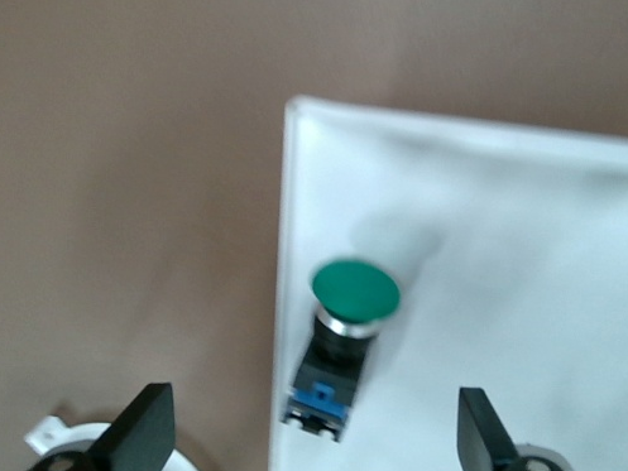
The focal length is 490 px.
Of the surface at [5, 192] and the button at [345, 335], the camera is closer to the button at [345, 335].
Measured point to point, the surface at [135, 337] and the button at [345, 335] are 22.8 cm apart.
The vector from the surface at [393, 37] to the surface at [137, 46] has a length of 15.4 cm.
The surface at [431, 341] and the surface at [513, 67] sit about 16.1 cm from each other.
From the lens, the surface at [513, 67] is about 25.3 cm away.
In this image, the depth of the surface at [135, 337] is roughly 38.1 cm.
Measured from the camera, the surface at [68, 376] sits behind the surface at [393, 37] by 15.0 cm.
